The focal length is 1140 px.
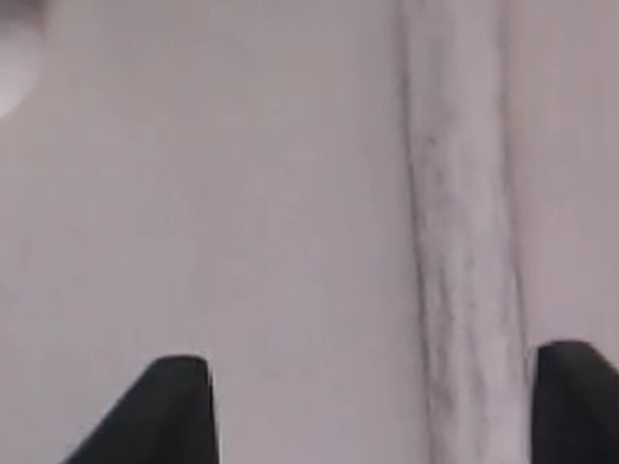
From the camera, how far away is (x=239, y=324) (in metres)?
0.170

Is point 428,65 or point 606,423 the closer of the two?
point 606,423

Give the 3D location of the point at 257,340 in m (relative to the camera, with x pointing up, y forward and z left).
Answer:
(-0.016, 0.171, 0.008)

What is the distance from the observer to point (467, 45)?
162mm

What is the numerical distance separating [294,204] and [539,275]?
0.038 m

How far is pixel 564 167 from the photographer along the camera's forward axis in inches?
6.56

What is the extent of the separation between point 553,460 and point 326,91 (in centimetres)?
7.1

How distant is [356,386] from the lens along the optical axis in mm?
173

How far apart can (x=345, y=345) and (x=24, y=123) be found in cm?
5.7

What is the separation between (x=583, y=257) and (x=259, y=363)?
51 mm

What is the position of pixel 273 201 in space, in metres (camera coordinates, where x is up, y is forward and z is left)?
(0.004, 0.167, 0.005)

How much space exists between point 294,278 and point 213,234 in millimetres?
14

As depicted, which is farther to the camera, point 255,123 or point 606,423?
point 255,123

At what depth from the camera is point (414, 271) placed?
0.170 meters

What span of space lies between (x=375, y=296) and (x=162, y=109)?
0.042 metres

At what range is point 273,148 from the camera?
0.165 metres

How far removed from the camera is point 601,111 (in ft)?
0.541

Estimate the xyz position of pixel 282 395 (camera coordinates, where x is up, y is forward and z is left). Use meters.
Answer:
(-0.024, 0.173, 0.004)

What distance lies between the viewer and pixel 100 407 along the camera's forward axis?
0.173m

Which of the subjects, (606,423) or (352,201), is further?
(352,201)

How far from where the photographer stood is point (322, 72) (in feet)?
0.534
